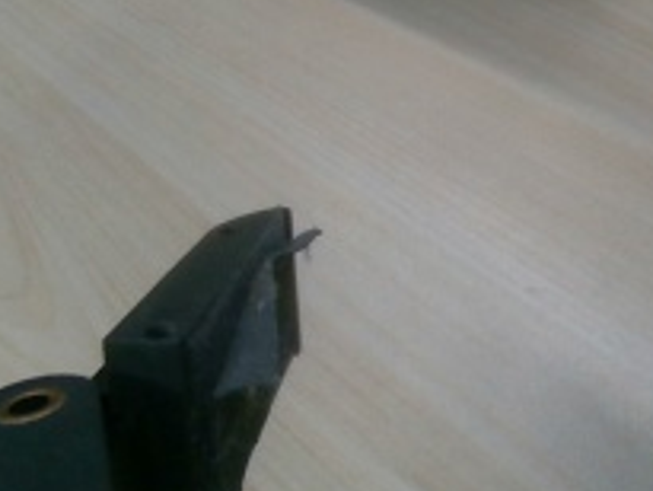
Prompt: Which of the point at (x=399, y=489) or the point at (x=323, y=164) is the shorter distance from the camera? Format: JSON
Response: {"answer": "point at (x=399, y=489)"}

Prompt: Would you say the point at (x=594, y=4) is behind the point at (x=285, y=266), depth-wise, from the camera's view? Format: JSON
Response: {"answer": true}

Prompt: how far away is the point at (x=65, y=355) from the camera in this shot
[centimetres] Format: JSON
Response: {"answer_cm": 19.0}

Prompt: What is the depth value of the point at (x=587, y=176) in centimetres? Format: JSON
Response: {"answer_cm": 16.5}

Prompt: Camera distance of the point at (x=237, y=441) in centimetres? Format: JSON
Response: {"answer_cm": 8.1}

Prompt: How far does the point at (x=285, y=266) sit from the point at (x=399, y=489) in centimetres? Format: JSON
Response: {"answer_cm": 7.1}

Prompt: What's the length of the vector from the point at (x=323, y=164) to the point at (x=237, y=441) in centimetres? Format: JSON
Response: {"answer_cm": 12.3}

